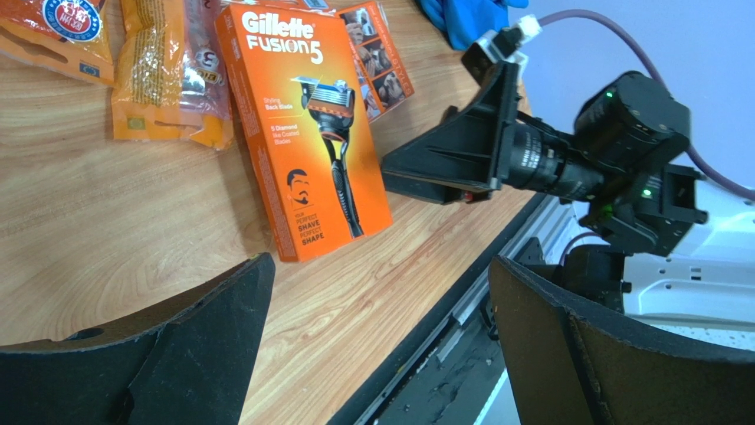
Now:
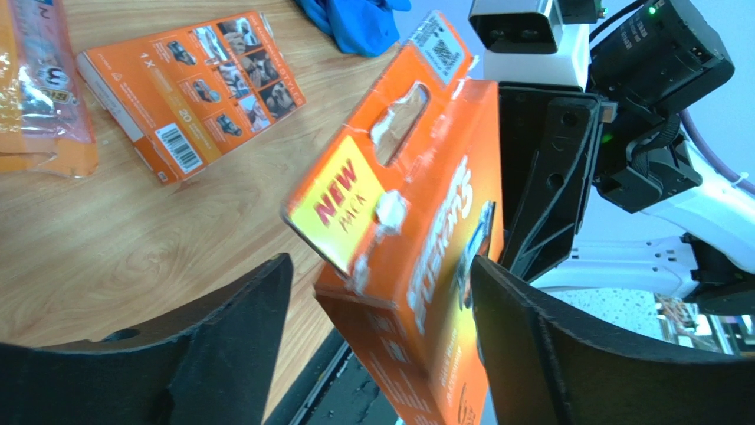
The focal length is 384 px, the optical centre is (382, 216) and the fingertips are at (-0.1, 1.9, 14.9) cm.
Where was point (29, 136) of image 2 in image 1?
[184, 110]
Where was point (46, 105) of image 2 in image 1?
[199, 85]
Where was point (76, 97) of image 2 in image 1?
[222, 77]
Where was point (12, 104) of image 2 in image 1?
[175, 82]
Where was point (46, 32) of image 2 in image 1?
[206, 19]
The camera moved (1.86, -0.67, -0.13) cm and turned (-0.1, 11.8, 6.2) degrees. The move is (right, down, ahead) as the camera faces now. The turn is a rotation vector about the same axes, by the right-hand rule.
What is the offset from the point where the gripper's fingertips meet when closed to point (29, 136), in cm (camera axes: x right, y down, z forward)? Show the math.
Same point in image 1: (184, 110)
Lens distortion: small, but the parallax is too slight for a reliable depth
Estimated depth ≈ 21.7 cm
Right of the camera ≈ -20.2 cm
Down from the camera ≈ -4.6 cm
From the fingertips = (right, down, depth) − fingertips = (-20.2, -4.6, 21.7) − (-0.1, 1.9, 14.9) = (-20.1, -6.5, 6.8) cm
Would the fingertips close on that exact spot? no
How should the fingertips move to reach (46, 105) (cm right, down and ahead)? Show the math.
Same point in image 1: (199, 85)
Lens distortion: small, but the parallax is too slight for a reliable depth
Estimated depth ≈ 22.3 cm
Right of the camera ≈ -19.8 cm
Down from the camera ≈ -6.5 cm
From the fingertips = (right, down, depth) − fingertips = (-19.8, -6.5, 22.3) − (-0.1, 1.9, 14.9) = (-19.7, -8.4, 7.4) cm
Would the fingertips close on that exact spot? no
